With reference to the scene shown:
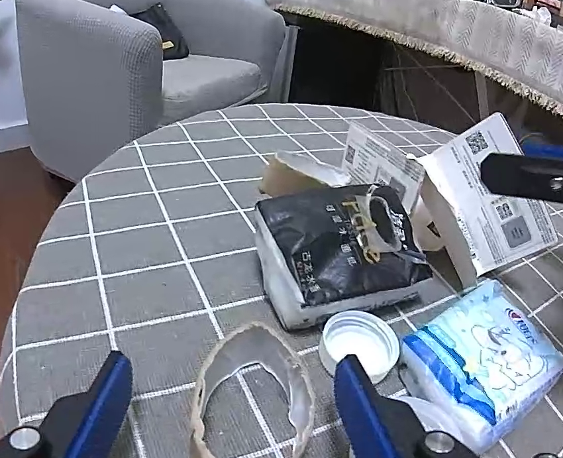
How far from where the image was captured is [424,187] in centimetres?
19.1

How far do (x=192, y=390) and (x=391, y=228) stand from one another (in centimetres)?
10.9

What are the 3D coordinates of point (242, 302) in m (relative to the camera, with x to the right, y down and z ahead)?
(-0.016, 0.031, 0.168)

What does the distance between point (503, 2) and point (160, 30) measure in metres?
1.023

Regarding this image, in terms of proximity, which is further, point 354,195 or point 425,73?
point 425,73

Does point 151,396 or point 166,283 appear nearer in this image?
point 151,396

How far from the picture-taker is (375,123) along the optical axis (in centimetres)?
39.3

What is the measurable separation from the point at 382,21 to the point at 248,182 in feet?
3.612

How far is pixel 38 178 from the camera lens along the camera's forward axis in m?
1.170

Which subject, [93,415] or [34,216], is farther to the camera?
[34,216]

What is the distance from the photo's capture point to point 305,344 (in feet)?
0.510

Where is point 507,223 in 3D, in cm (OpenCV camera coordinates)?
(12.2, -0.5, 19.6)

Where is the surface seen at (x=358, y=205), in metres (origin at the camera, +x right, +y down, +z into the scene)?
(0.034, -0.011, 0.179)

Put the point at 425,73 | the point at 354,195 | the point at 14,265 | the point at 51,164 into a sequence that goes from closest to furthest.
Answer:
1. the point at 354,195
2. the point at 14,265
3. the point at 51,164
4. the point at 425,73

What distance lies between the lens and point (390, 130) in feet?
1.263

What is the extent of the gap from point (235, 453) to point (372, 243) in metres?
0.100

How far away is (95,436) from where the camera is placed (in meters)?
0.074

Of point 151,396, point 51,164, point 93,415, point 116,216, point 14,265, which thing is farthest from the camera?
point 51,164

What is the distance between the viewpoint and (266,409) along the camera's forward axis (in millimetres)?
128

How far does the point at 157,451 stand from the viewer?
108 millimetres

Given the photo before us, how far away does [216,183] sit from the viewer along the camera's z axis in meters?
0.245

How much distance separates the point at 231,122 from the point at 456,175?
192mm

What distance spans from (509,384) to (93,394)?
142mm
